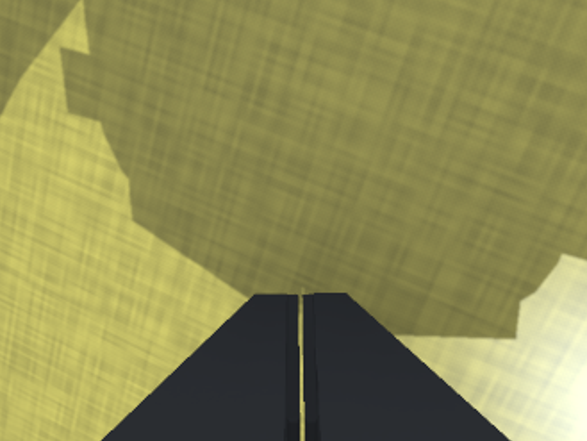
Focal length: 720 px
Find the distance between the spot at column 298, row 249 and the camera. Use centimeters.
I'd estimate 13.7 centimeters.
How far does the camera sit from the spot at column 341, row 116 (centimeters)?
Roughly 12.6 centimeters from the viewpoint.
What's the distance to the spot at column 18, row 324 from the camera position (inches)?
Somewhere near 6.6 inches.
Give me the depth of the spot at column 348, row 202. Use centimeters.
The depth is 13.1 centimeters.
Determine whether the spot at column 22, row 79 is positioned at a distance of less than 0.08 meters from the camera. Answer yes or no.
No
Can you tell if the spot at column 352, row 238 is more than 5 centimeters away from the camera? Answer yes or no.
Yes
